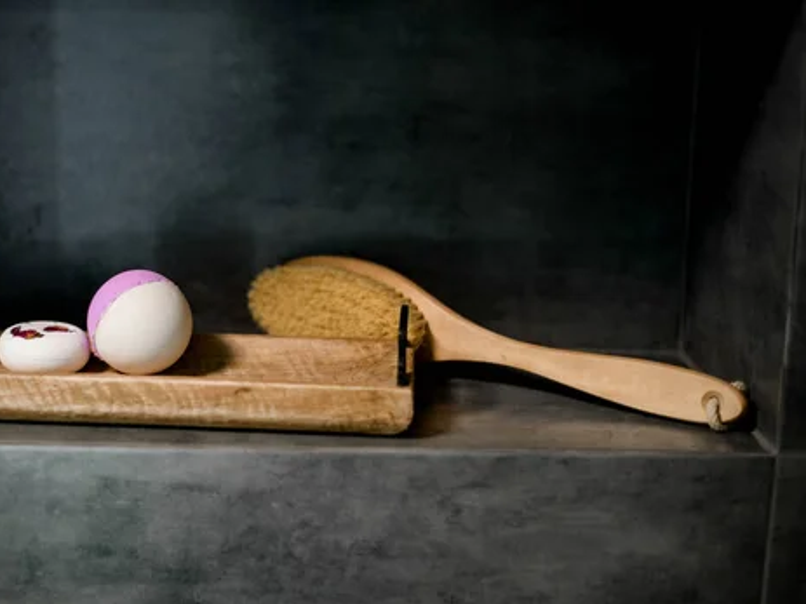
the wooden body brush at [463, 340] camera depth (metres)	1.311
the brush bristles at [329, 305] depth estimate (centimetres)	132.2
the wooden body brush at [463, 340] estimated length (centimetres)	34.4
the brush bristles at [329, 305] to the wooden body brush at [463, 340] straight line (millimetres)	94
